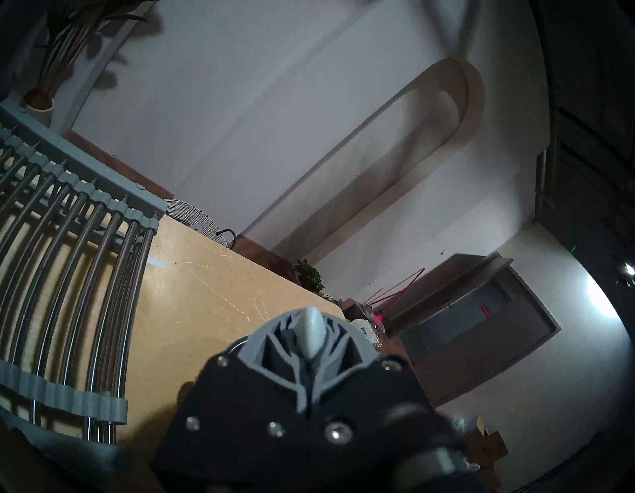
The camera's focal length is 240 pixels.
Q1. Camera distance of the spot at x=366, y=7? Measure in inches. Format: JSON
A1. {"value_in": 45.5}

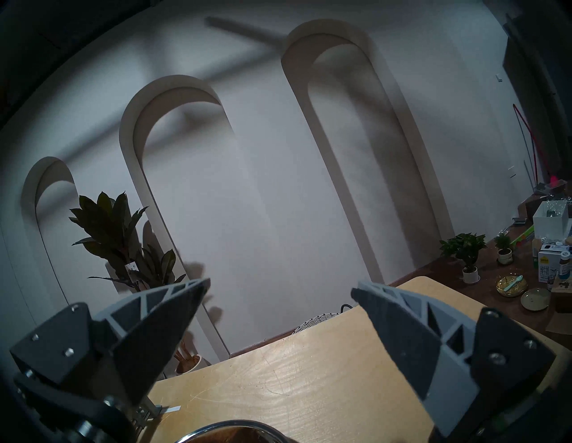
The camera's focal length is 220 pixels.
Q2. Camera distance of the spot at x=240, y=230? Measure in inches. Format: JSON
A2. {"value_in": 66.5}

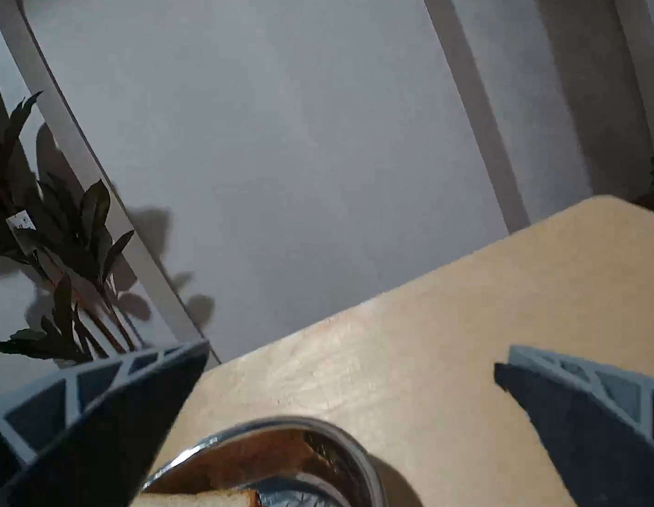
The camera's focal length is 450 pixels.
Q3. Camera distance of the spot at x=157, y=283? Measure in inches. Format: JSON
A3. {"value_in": 68.5}

